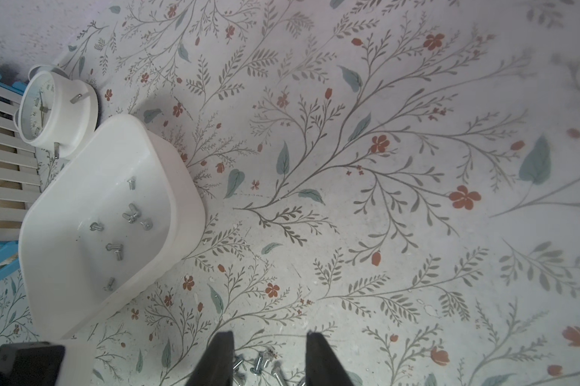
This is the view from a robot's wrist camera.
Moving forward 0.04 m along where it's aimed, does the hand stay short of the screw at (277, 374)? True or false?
true
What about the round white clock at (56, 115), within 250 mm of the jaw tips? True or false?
false
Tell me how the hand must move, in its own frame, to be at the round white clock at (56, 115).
left: 0.286 m, up: 0.036 m and forward: 0.286 m
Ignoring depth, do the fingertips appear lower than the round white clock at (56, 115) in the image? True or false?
true
